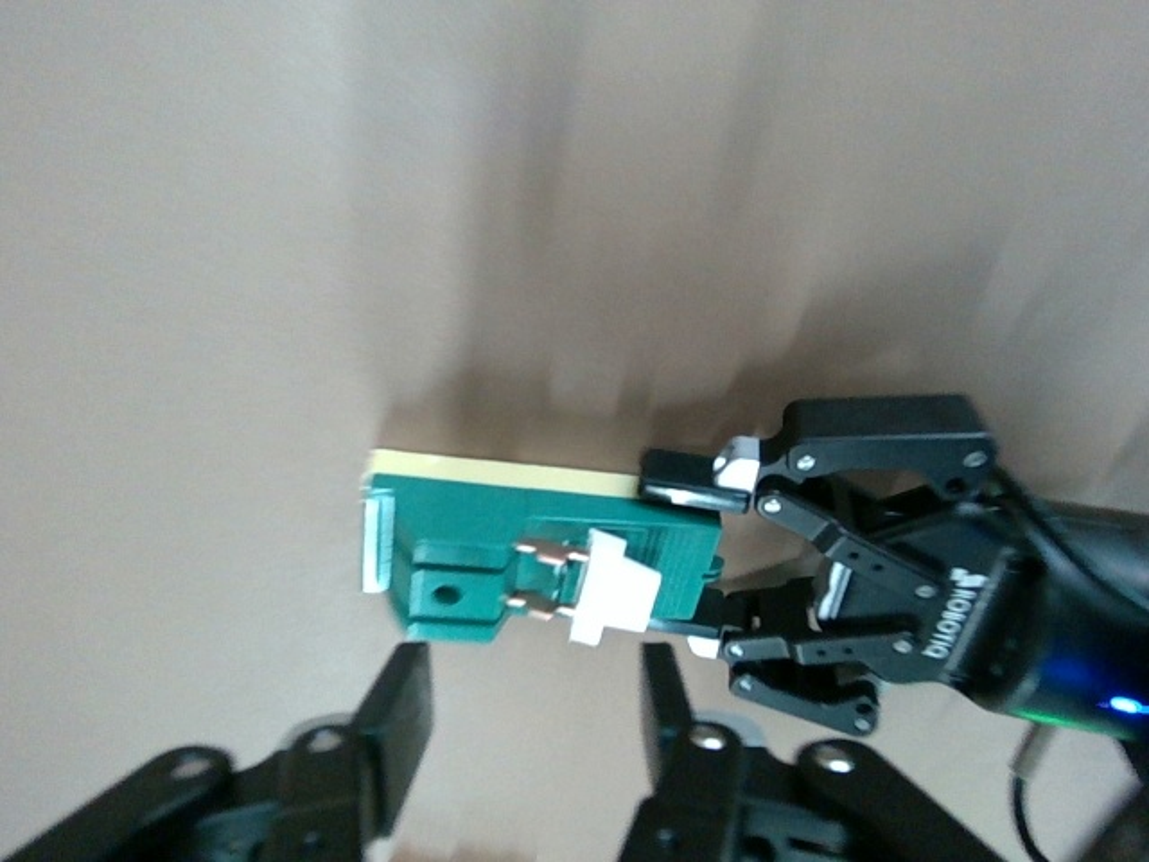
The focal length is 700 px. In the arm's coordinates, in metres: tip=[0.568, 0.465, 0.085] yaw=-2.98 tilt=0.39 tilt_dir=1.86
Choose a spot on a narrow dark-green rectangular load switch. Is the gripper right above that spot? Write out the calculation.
Narrow dark-green rectangular load switch: pixel (473, 543)
Where the gripper would land: (531, 533)
Gap right in the picture ≈ -0.018 m
Gap up in the picture ≈ 0.004 m
Picture right, in the arm's axes = (cos(yaw), sin(yaw)) = (cos(-2.98), sin(-2.98)) = (-0.987, -0.161)
Picture up, in the arm's axes = (-sin(yaw), cos(yaw)) = (0.161, -0.987)
Move = gap right × picture right + gap up × picture up = -0.018 × (-0.987, -0.161) + 0.004 × (0.161, -0.987) = (0.018, -0.001) m
Target = tip + move = (0.568, 0.465) + (0.018, -0.001) = (0.586, 0.464) m
Length of the move = √(0.018² + (-0.001)²) = 0.018 m
Lined up (within 0.02 m)? 0.018 < 0.02, so yes
